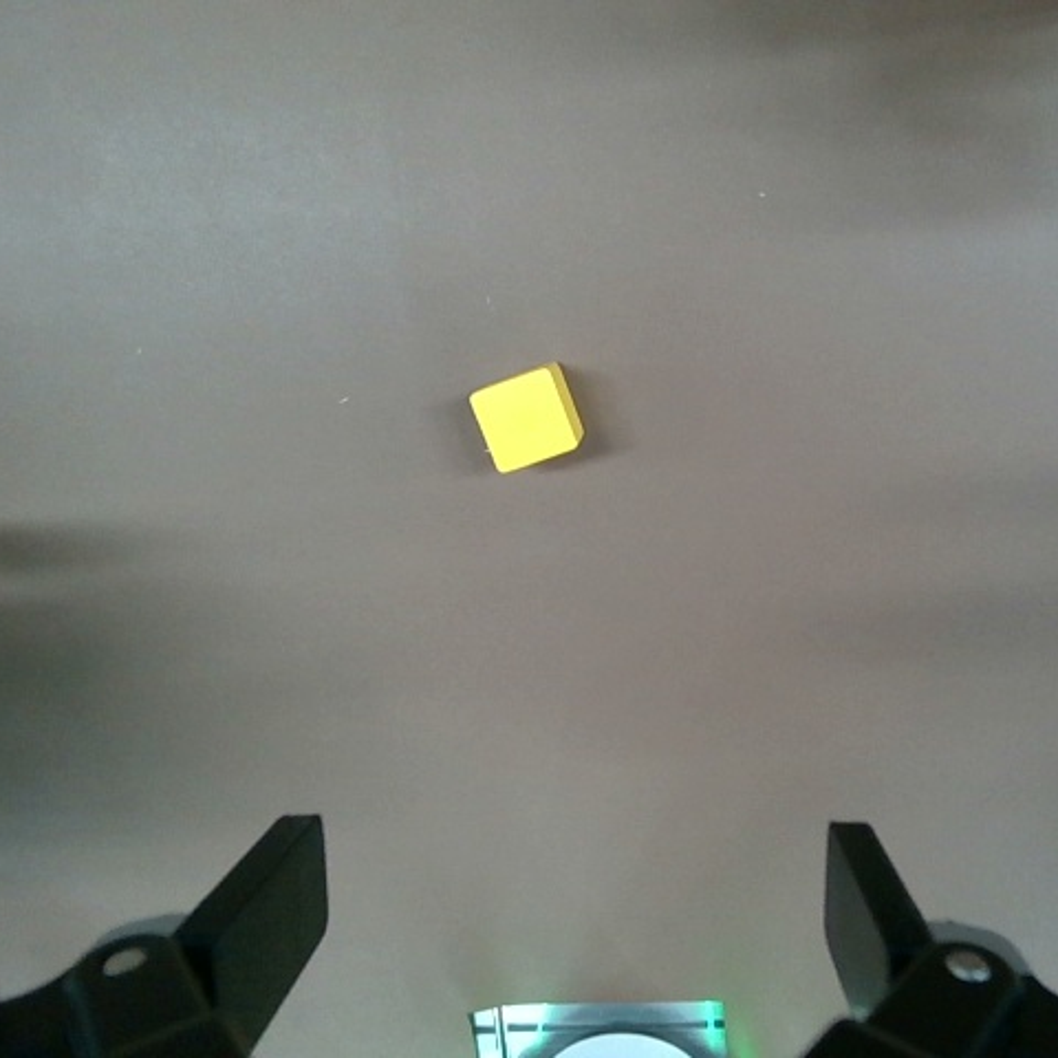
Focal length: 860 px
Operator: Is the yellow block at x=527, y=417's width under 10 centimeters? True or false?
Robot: true
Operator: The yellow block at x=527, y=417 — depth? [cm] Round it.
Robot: 49 centimeters
